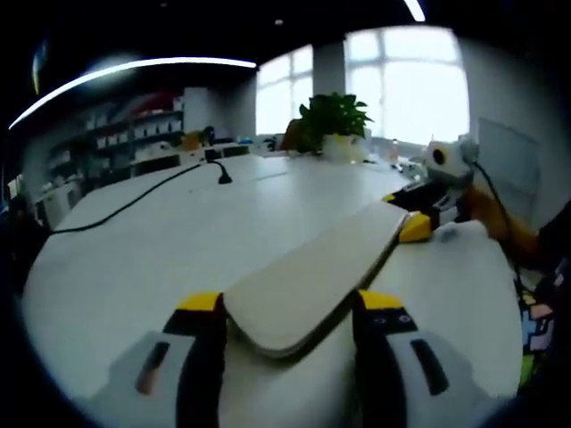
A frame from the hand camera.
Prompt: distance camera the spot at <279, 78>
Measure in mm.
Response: ~3042 millimeters

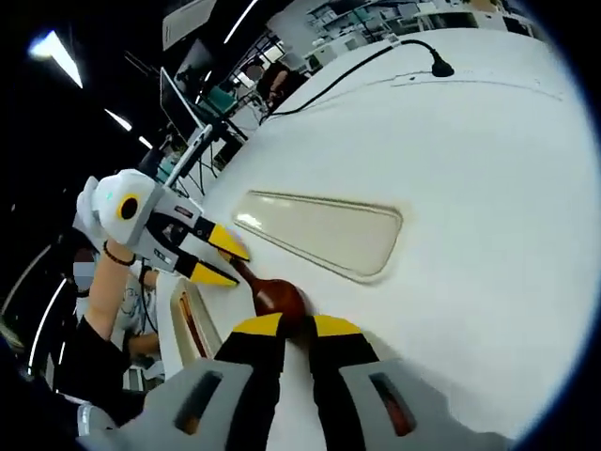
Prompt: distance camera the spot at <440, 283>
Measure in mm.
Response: ~84 millimeters

